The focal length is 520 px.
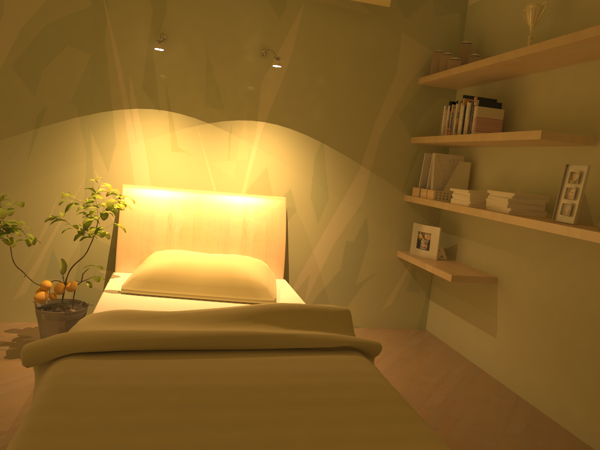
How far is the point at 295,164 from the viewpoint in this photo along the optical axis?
344cm

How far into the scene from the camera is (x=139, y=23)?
310cm

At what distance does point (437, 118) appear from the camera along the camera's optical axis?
3.63m

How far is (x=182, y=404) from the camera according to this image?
146 centimetres

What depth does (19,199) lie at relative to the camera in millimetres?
3079

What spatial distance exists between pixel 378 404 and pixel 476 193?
5.50ft

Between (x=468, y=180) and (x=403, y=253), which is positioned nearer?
(x=468, y=180)

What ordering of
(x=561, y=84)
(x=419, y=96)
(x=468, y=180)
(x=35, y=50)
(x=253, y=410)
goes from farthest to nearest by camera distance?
(x=419, y=96) → (x=468, y=180) → (x=35, y=50) → (x=561, y=84) → (x=253, y=410)

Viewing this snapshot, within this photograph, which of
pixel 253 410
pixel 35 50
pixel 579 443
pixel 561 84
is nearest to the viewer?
pixel 253 410

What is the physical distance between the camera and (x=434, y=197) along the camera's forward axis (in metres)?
3.30

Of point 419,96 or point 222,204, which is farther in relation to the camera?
point 419,96

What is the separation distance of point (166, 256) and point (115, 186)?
0.67 meters

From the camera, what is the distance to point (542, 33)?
280 centimetres

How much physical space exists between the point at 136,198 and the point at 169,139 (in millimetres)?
419

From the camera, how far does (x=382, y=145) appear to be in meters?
3.56

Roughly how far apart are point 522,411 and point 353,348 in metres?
1.14

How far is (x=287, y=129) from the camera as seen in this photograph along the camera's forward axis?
3.39 metres

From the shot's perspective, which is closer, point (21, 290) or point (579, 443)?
point (579, 443)

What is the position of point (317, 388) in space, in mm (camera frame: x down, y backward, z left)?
(518, -1649, -55)

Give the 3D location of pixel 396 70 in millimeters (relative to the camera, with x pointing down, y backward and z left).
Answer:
(-1047, -3509, -651)

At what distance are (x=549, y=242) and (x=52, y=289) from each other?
2863 millimetres

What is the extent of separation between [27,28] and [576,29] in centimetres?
295

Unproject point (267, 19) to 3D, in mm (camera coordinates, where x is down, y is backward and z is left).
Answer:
(-1295, -3267, 204)
